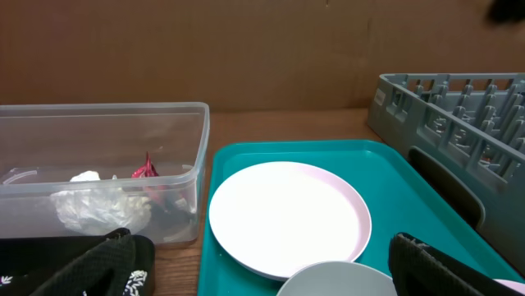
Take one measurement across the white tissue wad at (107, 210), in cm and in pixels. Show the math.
Actual size ≈ 8.2 cm
Edges: (57, 213), (150, 209)
Size in the image = √((150 - 57)² + (213 - 209)²) = 93 px
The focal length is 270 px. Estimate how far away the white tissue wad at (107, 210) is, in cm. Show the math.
Distance = focal length × actual size / size in the image = 270 × 8.2 / 93 = 23.8 cm
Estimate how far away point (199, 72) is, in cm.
55.5
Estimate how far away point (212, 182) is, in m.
0.362
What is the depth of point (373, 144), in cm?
46.1
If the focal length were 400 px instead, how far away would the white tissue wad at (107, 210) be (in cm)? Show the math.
Distance = focal length × actual size / size in the image = 400 × 8.2 / 93 = 35.3 cm
